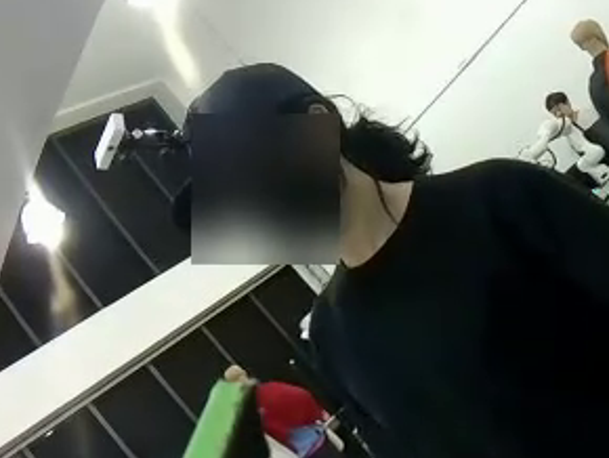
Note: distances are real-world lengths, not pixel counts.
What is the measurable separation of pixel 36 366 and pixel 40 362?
53 mm

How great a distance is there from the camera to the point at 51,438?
6716 millimetres

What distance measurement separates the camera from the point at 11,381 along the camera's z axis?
5905 mm

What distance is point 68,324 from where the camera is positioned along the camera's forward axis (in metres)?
6.254

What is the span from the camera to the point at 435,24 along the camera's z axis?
5794 mm

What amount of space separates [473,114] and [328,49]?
1349 mm

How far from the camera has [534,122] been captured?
18.694ft

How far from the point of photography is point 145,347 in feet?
21.515

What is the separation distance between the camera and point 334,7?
19.973 feet

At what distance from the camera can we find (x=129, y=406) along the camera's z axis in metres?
7.384

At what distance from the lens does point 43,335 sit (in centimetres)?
612.3

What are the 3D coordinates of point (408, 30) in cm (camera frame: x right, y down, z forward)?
(82.1, -160.0, 591.2)

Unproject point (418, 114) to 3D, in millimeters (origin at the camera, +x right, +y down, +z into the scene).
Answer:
(934, -939, 6114)

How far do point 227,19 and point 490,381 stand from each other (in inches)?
239.12

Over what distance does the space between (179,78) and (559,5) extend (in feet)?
11.563

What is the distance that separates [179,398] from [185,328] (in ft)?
2.835

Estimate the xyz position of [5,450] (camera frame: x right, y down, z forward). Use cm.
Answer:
(-247.9, 182.0, 570.7)

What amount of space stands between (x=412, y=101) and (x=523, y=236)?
5.370m
